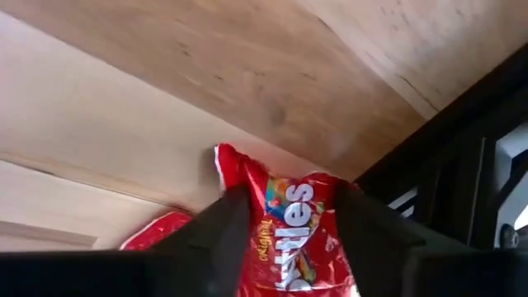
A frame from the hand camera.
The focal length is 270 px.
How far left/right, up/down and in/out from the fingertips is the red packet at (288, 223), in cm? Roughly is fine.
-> 0 centimeters to the left, 1 centimeter down, 1 centimeter back
